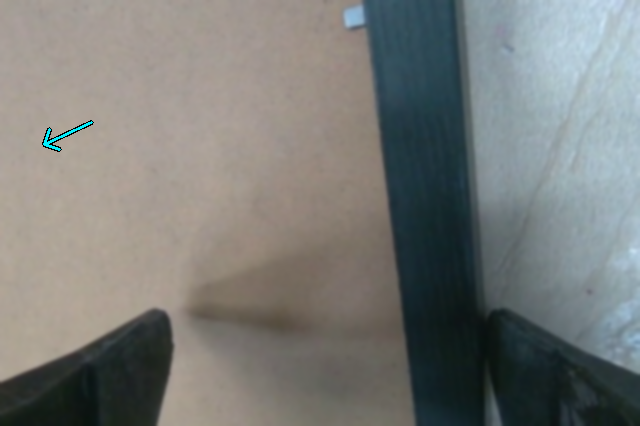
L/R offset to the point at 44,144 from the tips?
Something like 8.2 cm to the left.
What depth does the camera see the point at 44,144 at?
That's 15.6 cm.
